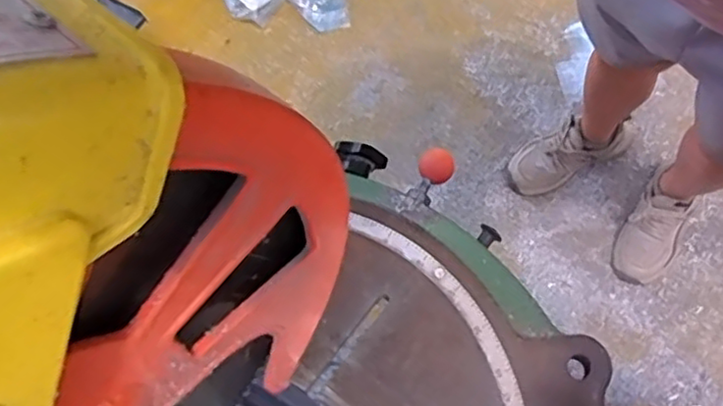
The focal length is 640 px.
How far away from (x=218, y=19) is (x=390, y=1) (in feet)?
1.323

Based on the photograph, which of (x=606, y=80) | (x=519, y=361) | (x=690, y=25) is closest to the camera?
(x=519, y=361)

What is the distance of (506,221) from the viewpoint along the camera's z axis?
1.268 meters

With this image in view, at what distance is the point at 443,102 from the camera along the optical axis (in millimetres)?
1390

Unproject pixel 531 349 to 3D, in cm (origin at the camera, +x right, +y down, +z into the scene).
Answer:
(12.1, 10.2, 45.6)

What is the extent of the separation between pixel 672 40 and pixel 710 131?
0.216m

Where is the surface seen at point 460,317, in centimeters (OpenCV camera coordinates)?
(7.3, 8.1, 47.0)

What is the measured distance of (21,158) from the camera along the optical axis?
123 mm

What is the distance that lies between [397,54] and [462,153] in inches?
11.48

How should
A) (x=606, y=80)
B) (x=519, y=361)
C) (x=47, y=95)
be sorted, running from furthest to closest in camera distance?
(x=606, y=80), (x=519, y=361), (x=47, y=95)

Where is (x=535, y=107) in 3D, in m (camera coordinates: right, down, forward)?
(0.380, -0.208, 1.345)

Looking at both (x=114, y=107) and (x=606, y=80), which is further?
(x=606, y=80)

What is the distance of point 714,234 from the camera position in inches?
47.00

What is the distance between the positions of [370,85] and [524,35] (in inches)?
14.56

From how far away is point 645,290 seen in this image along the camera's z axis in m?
1.197

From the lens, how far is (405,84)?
4.675ft

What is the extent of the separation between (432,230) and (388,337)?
8.6 cm

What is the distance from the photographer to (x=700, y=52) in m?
0.569

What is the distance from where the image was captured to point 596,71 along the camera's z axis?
38.07 inches

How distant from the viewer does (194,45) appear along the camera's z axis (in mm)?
1501

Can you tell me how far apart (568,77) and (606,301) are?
48.3cm

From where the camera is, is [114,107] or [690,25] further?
[690,25]
